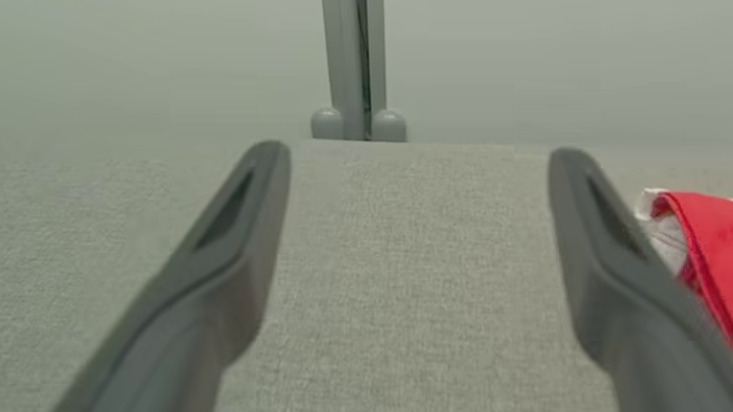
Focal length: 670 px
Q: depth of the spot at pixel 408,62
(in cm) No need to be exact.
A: Roughly 70 cm from the viewpoint.
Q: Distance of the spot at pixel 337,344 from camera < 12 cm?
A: No
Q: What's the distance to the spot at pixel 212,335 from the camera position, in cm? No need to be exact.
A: Estimated at 8 cm.
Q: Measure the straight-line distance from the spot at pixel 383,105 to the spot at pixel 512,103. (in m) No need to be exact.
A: About 0.14 m apart.
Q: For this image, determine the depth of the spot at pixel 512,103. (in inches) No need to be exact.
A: Its depth is about 28 in.
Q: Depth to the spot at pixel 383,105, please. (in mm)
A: 737 mm.
